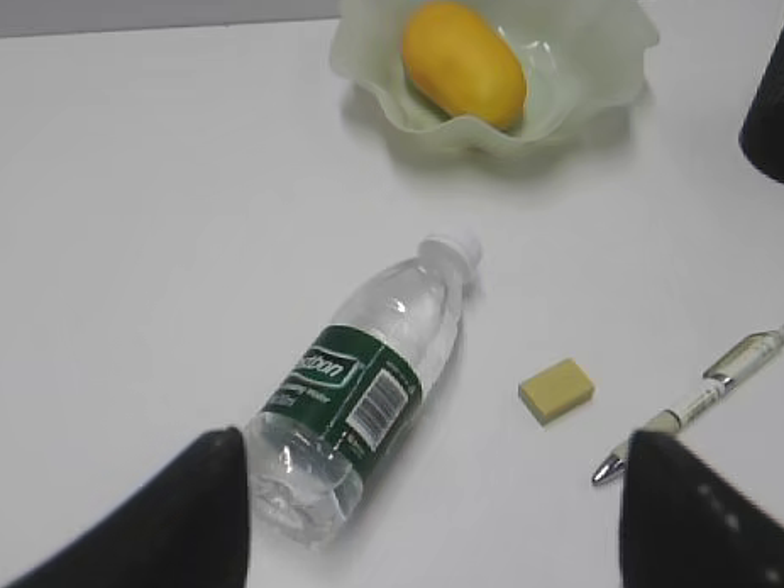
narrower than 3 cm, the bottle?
Nope.

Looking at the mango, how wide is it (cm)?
5.9

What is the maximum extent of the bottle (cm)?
17.1

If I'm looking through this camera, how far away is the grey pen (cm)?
44.1

